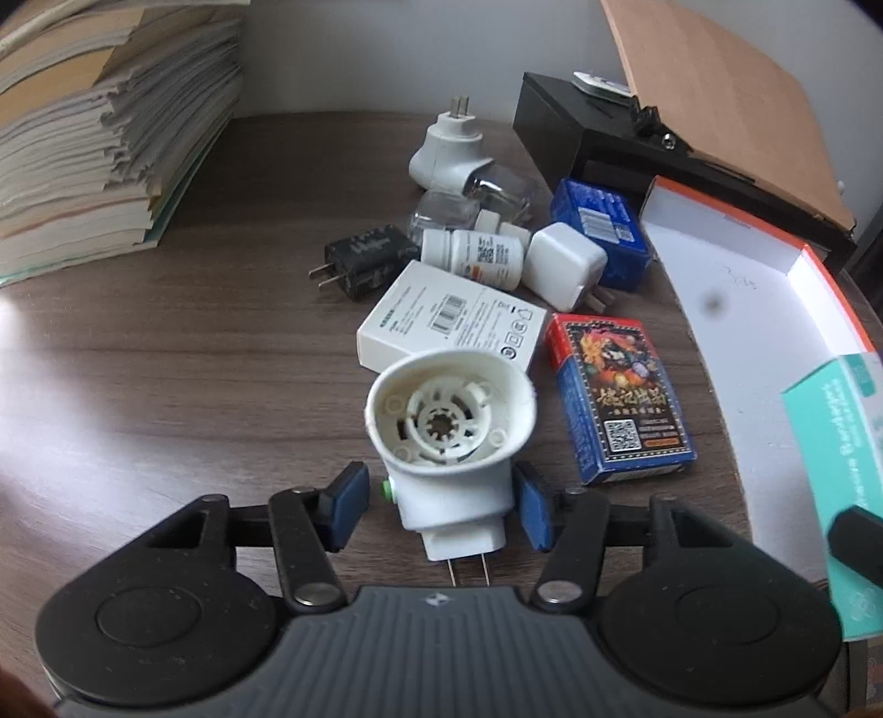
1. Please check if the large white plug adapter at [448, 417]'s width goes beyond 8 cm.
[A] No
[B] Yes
A
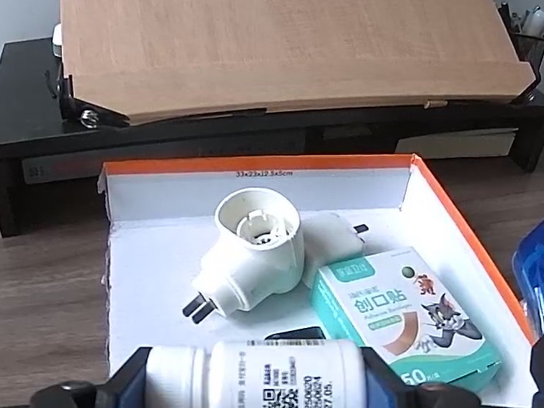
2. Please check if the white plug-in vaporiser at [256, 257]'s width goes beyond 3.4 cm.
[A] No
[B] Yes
B
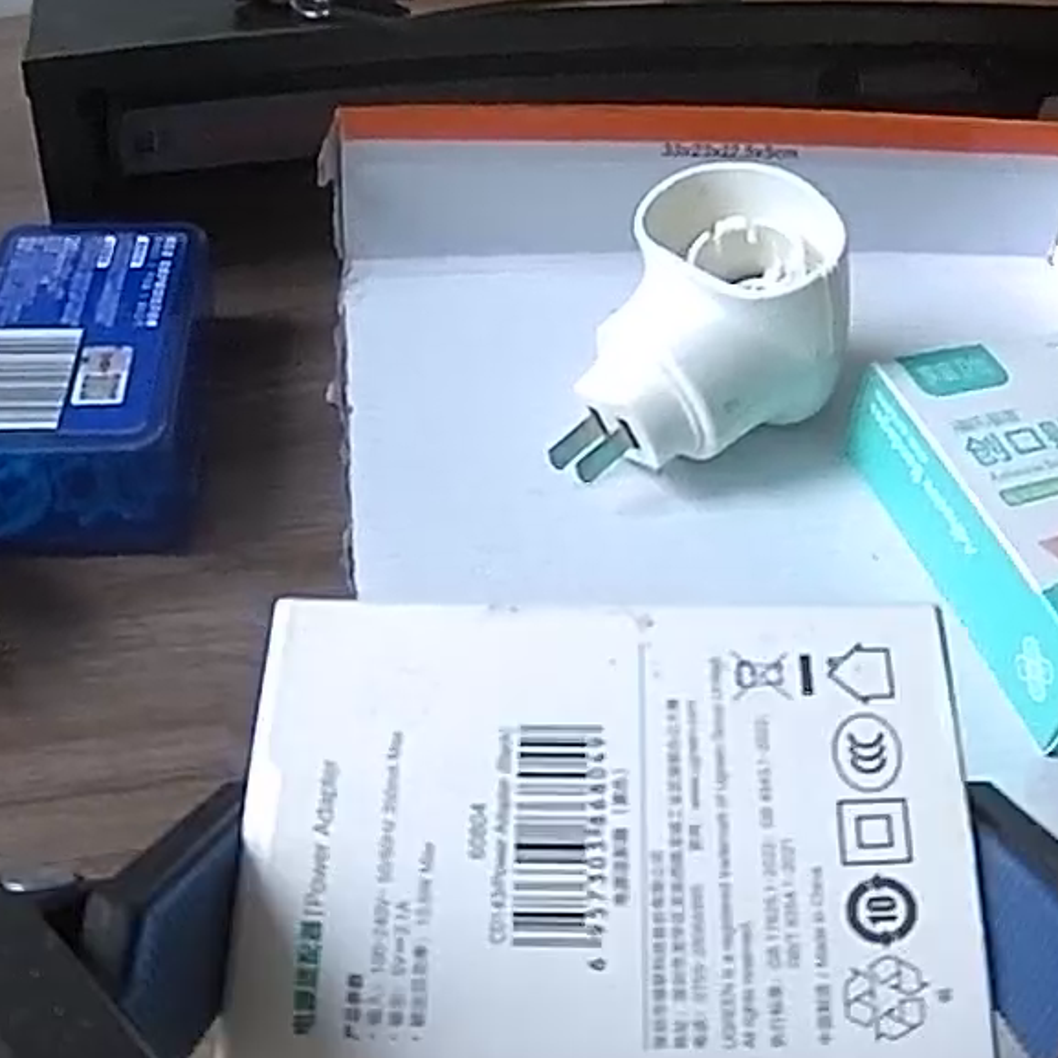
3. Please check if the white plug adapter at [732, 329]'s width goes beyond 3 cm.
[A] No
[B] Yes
B
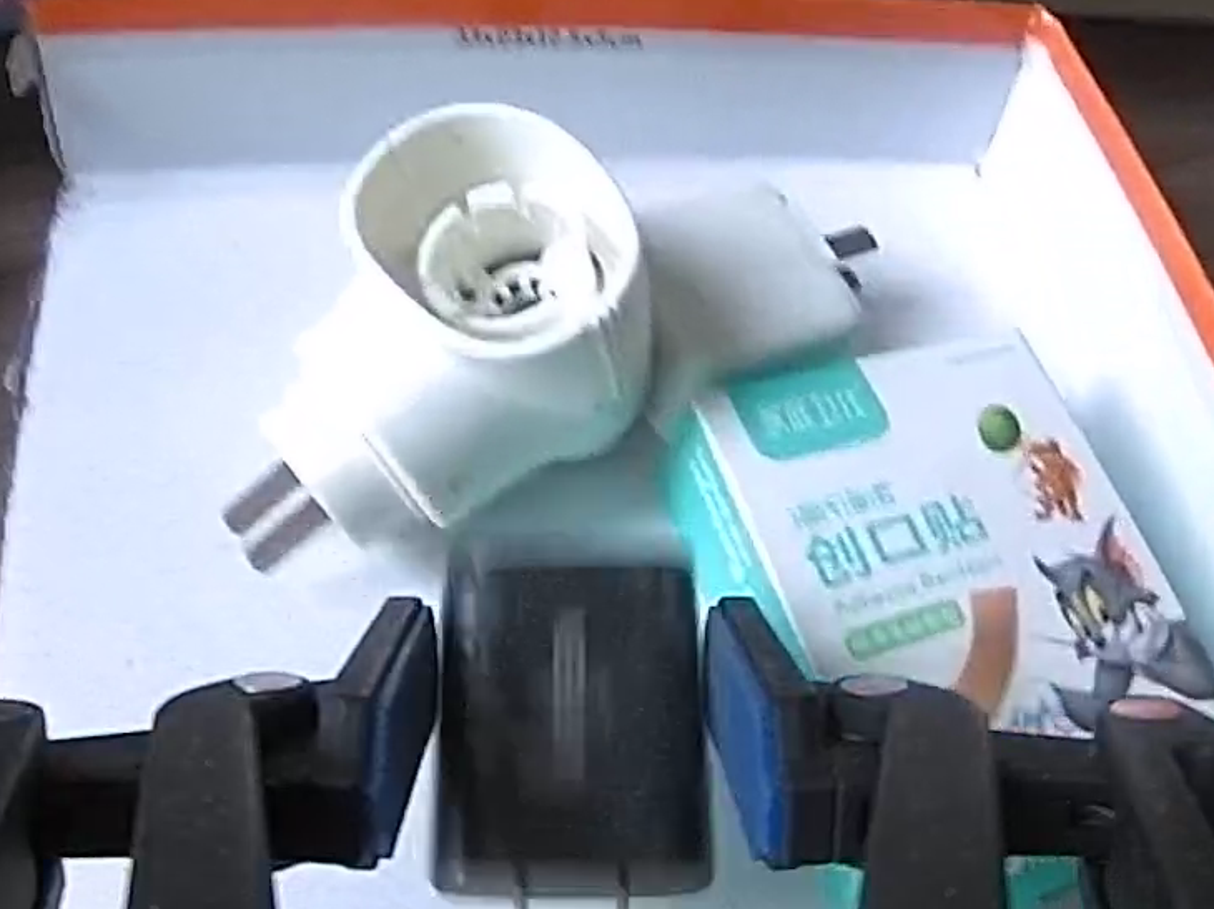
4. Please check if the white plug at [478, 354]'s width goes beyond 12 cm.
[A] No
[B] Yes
A
